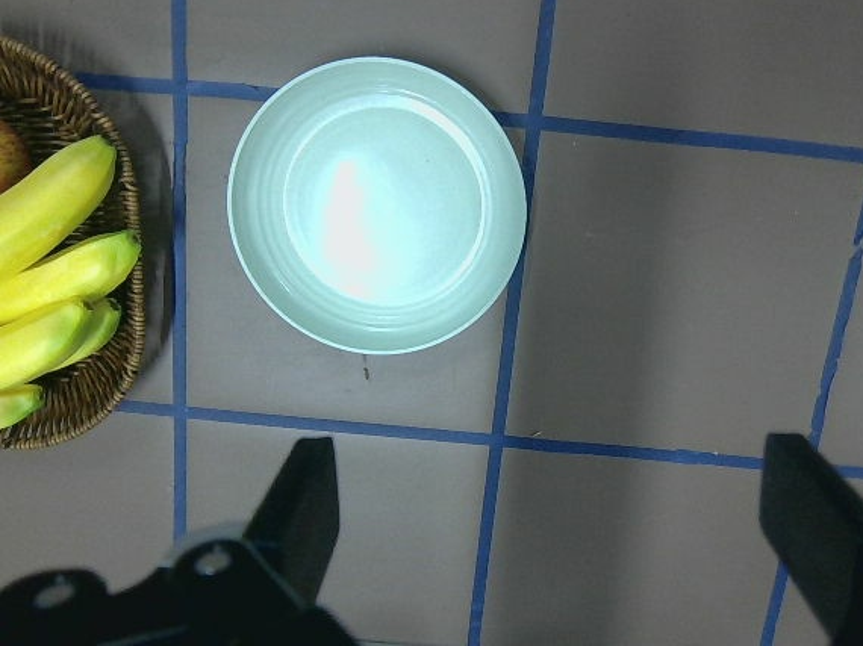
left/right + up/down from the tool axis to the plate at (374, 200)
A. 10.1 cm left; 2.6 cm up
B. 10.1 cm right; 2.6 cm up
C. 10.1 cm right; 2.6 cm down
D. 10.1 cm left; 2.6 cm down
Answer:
A
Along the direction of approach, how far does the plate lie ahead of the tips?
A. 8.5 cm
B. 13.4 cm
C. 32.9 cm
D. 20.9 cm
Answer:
C
